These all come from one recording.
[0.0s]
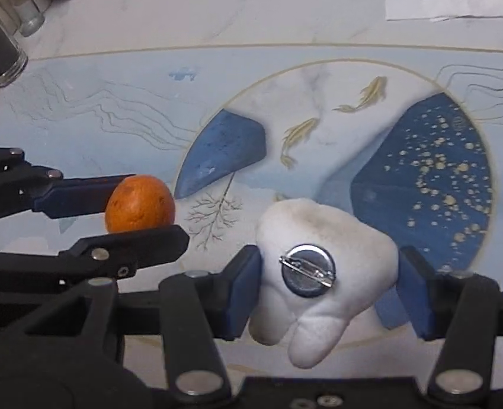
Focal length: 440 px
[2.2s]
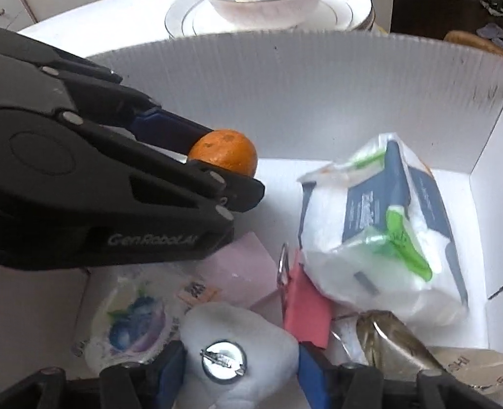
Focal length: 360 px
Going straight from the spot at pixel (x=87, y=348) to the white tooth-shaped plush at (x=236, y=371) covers 0.094 m.
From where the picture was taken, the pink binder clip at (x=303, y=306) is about 0.171 m away.
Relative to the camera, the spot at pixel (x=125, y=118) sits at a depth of 0.159 m.
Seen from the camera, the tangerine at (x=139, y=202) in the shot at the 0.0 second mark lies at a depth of 0.186 m.
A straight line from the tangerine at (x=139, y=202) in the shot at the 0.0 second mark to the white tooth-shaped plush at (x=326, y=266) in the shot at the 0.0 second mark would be 0.093 m long.
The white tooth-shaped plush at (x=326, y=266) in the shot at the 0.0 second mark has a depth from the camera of 0.127 m.
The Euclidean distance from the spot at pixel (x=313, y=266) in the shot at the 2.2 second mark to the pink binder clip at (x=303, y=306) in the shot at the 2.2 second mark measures 0.032 m.
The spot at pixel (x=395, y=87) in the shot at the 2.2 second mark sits 0.196 m from the camera.
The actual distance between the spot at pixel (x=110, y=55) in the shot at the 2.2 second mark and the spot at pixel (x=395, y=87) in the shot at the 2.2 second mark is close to 0.168 m.
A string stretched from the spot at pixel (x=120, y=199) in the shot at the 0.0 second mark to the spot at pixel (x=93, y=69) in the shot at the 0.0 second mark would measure 0.361 m.
